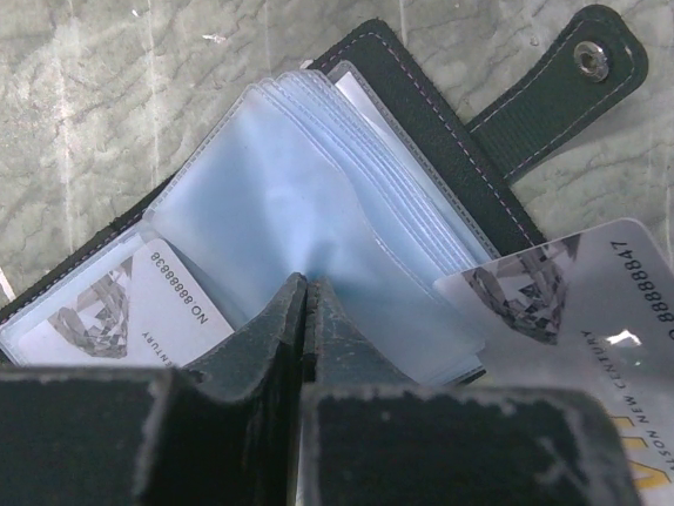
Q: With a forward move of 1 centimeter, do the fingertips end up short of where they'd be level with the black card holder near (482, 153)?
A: Yes
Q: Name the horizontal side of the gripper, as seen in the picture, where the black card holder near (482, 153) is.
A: right
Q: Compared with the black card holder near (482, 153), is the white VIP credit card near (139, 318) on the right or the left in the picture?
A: left
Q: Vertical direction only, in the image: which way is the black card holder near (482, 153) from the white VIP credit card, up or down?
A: up
